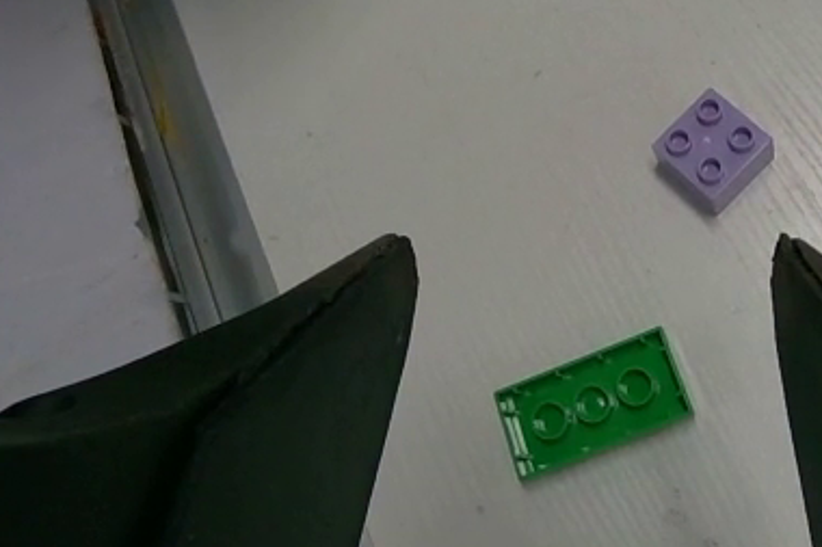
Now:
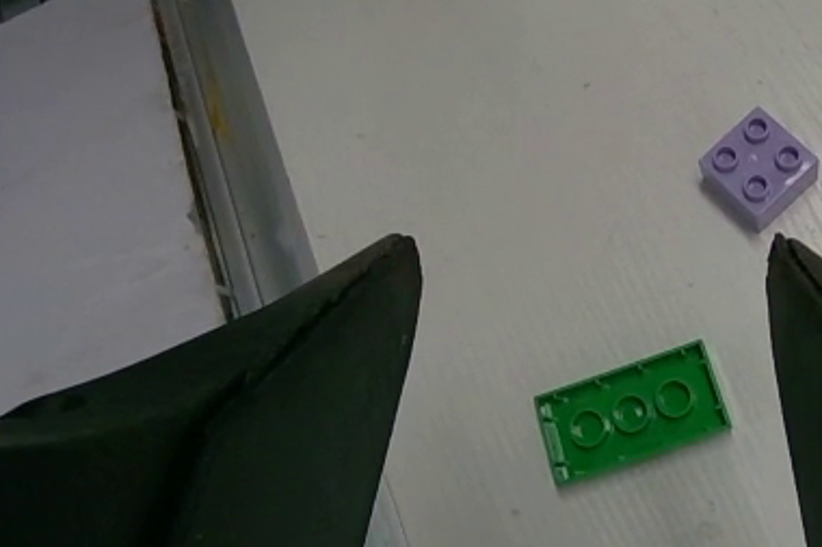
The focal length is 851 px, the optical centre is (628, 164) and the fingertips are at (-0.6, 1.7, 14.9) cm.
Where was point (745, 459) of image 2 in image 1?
[709, 445]
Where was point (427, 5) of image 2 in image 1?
out of view
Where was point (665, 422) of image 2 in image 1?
[627, 411]
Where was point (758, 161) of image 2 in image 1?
[711, 143]
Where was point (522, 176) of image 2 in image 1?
[475, 168]
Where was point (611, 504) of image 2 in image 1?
[576, 496]
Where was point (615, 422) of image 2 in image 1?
[578, 413]
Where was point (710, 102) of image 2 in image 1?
[662, 85]
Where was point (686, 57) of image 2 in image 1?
[637, 40]
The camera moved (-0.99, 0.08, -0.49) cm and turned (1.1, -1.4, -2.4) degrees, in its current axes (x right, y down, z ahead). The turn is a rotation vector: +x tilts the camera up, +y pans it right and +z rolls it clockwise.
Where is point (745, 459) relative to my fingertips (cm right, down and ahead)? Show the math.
Same point in image 1: (709, 445)
Lens distortion: small
Corrected for the turn = (709, 445) rotated by (-1.1, 1.4, 2.4) degrees = (718, 468)
Parallax in x = 718 - 745 = -27 px
Pixels from centre = 718 - 628 = 90 px
Depth = (focal length × move right - pixels from centre × move ahead) / parallax = (851 × (-0.99) - 90 × (-0.49)) / (-27) = (-842.49 - (-44.1)) / (-27) = -798.39 / (-27) = 29.6 cm
Right of the camera = (x - centre x) × depth / focal length = (745 - 628) × 29.6 / 851 = 4.1 cm
Down from the camera = (y - centre y) × depth / focal length = (459 - 164) × 29.6 / 851 = 10.3 cm
Offset = (right, down, depth) - fingertips = (4.1, 10.3, 29.6) - (-0.6, 1.7, 14.9) = (4.7, 8.6, 14.7) cm
Between the fingers? no
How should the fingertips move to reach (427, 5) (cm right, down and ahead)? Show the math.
Same point in image 1: out of view, so can't triangulate
Depth by eye ≈ 38.8 cm
Right of the camera = (x - centre x) × depth / focal length = (427 - 628) × 38.8 / 851 = -9.2 cm
Down from the camera = (y - centre y) × depth / focal length = (5 - 164) × 38.8 / 851 = -7.2 cm
Offset = (right, down, depth) - fingertips = (-9.2, -7.2, 38.8) - (-0.6, 1.7, 14.9) = (-8.6, -8.9, 23.9) cm
Between the fingers? no
